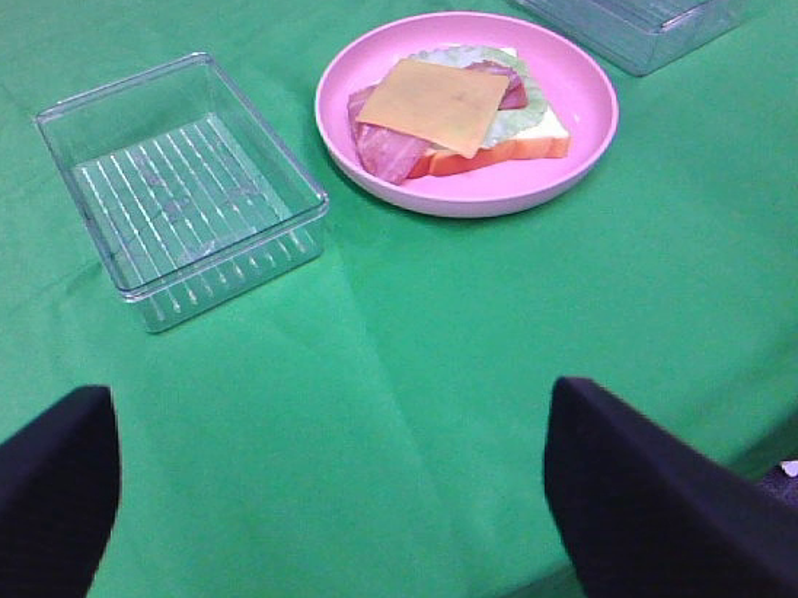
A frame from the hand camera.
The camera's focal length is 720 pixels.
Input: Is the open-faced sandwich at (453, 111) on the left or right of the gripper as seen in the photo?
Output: I'm going with right.
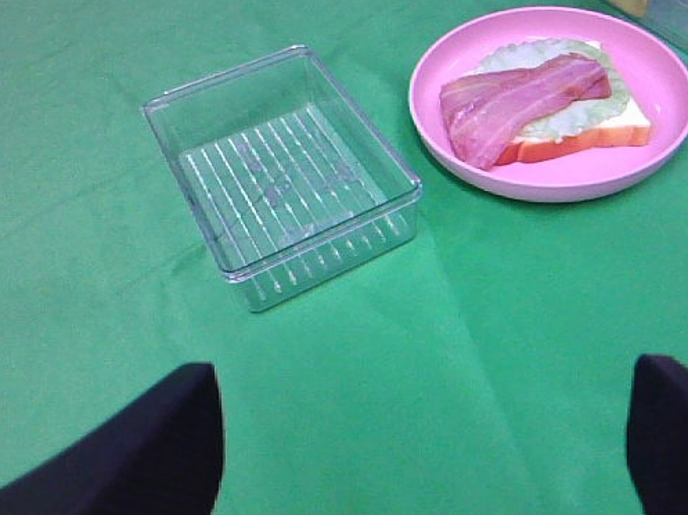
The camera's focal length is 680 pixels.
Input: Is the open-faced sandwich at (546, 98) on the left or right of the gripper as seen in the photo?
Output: I'm going with right.
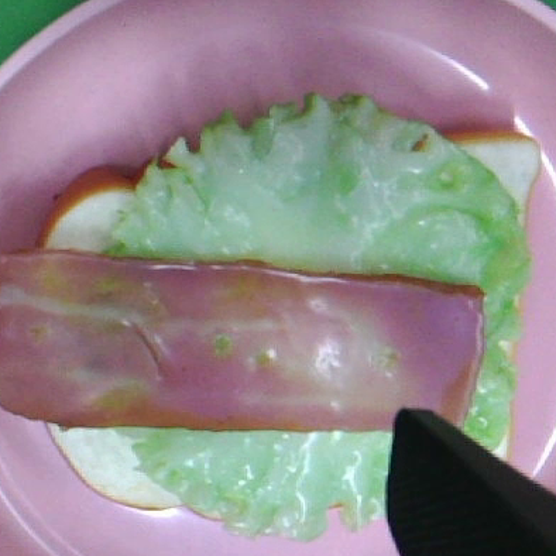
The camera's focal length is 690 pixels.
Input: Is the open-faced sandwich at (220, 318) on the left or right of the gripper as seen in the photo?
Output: I'm going with right.
